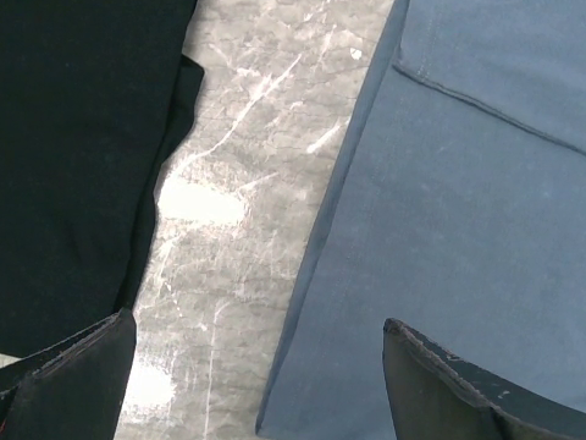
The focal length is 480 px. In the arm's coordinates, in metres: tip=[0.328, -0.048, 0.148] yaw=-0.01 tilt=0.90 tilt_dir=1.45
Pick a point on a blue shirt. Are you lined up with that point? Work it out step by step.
Blue shirt: at (524, 158)
Where the gripper would land if lowered straight down: (236, 303)
Offset right in the picture ~ 0.179 m
Offset up in the picture ~ 0.091 m
Picture right, in the arm's axes = (cos(yaw), sin(yaw)) = (cos(-0.01), sin(-0.01)) = (1.000, -0.010)
Picture up, in the arm's axes = (-sin(yaw), cos(yaw)) = (0.010, 1.000)
Move = offset right * picture right + offset up * picture up = 0.179 * (1.000, -0.010) + 0.091 * (0.010, 1.000) = (0.180, 0.089) m
New position = tip + move = (0.328, -0.048) + (0.180, 0.089) = (0.508, 0.041) m
Distance to move = sqrt(0.180**2 + 0.089**2) = 0.201 m
Lined up (within 0.02 m)? 0.201 >= 0.02, so no
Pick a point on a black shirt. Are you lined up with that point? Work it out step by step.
Black shirt: at (9, 132)
Where the gripper would land if lowered straight down: (236, 303)
Offset right in the picture ~ -0.119 m
Offset up in the picture ~ 0.089 m
Picture right, in the arm's axes = (cos(yaw), sin(yaw)) = (cos(-0.01), sin(-0.01)) = (1.000, -0.010)
Picture up, in the arm's axes = (-sin(yaw), cos(yaw)) = (0.010, 1.000)
Move = offset right * picture right + offset up * picture up = -0.119 * (1.000, -0.010) + 0.089 * (0.010, 1.000) = (-0.118, 0.090) m
New position = tip + move = (0.328, -0.048) + (-0.118, 0.090) = (0.210, 0.042) m
Distance to move = sqrt((-0.118)**2 + 0.090**2) = 0.148 m
Lined up (within 0.02 m)? 0.148 >= 0.02, so no
